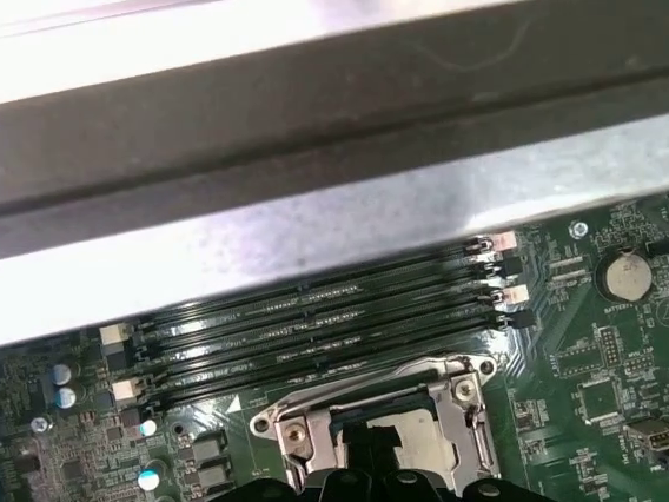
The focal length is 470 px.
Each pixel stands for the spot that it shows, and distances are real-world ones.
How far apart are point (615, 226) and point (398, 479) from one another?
151mm

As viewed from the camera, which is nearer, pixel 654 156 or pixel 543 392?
pixel 654 156

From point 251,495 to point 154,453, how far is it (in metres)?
0.10

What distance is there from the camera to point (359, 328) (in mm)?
189

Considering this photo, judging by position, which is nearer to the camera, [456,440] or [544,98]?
[544,98]

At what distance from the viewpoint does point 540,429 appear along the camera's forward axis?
192mm

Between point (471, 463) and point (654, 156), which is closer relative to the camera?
point (654, 156)

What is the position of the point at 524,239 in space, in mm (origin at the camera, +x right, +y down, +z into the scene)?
(81, -5, 196)

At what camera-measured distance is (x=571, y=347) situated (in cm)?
19.5

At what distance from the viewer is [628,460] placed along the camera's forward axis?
19.4 cm

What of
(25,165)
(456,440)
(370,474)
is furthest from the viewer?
(456,440)

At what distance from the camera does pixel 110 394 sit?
183 millimetres

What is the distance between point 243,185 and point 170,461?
18.0 cm

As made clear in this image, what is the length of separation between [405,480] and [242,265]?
0.09m

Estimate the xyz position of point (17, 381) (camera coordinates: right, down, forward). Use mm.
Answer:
(-125, 51, 182)

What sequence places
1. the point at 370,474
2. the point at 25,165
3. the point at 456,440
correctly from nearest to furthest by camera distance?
1. the point at 25,165
2. the point at 370,474
3. the point at 456,440

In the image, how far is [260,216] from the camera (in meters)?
0.04

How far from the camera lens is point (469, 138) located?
40mm

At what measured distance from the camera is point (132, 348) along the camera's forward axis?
6.80 inches

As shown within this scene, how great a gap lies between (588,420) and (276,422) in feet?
0.43

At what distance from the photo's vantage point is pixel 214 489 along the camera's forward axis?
0.18m

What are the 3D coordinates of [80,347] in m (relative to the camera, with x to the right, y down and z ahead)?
(-0.101, 0.038, 0.184)
